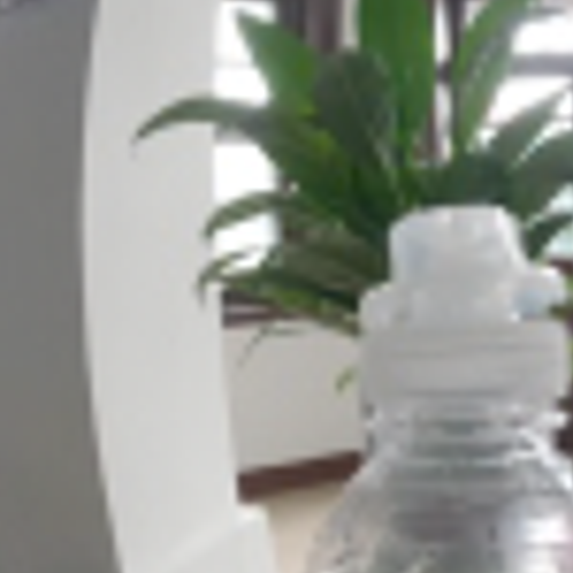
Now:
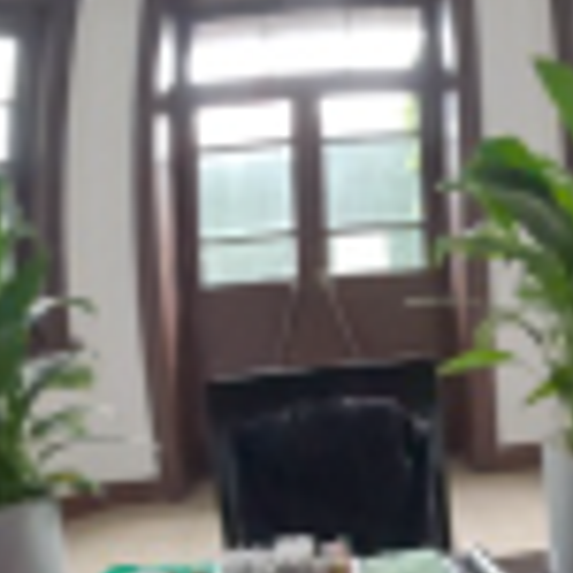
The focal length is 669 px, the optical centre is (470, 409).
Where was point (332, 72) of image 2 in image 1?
out of view
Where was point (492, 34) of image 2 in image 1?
out of view
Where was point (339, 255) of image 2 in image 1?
out of view
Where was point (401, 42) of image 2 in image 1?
out of view
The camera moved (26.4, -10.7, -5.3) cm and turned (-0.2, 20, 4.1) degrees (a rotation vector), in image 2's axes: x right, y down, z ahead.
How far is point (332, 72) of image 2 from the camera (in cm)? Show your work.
Same point in image 1: out of view, so can't triangulate
Depth ≈ 343.3 cm
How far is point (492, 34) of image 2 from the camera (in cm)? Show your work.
Same point in image 1: out of view, so can't triangulate
Depth ≈ 330.7 cm
